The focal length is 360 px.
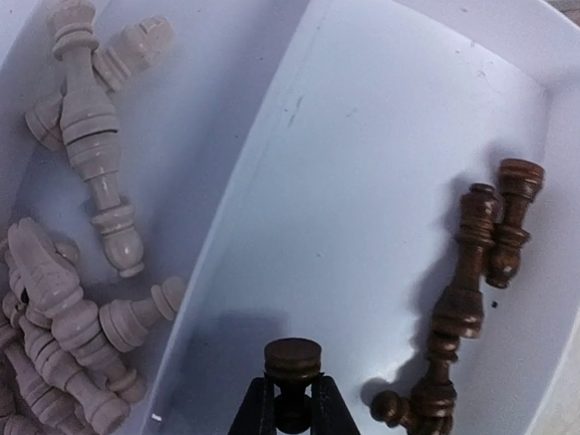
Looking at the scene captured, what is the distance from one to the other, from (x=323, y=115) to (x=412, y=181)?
0.117ft

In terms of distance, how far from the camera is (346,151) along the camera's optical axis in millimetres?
109

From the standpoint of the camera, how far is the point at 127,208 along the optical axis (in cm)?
9.4

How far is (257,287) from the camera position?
0.347 feet

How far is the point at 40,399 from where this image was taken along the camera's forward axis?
85 millimetres

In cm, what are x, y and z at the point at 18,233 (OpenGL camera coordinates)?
(-7.3, -0.4, -7.6)

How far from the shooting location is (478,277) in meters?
0.10

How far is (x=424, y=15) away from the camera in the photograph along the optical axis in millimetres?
112

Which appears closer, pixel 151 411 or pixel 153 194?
pixel 151 411

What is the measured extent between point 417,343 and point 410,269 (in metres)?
0.03

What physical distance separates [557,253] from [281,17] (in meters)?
0.12

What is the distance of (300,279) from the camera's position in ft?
0.35

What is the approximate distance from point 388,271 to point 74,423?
11.7 cm

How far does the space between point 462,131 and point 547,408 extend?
128mm

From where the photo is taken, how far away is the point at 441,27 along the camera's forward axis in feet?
0.37

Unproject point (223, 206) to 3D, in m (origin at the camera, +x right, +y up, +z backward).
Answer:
(-0.014, 0.002, -0.076)

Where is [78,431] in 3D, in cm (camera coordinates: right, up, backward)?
(-7.1, -7.2, -8.9)

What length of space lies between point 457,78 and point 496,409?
114 millimetres

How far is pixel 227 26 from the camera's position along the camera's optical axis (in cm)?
10.8

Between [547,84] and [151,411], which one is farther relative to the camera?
[547,84]
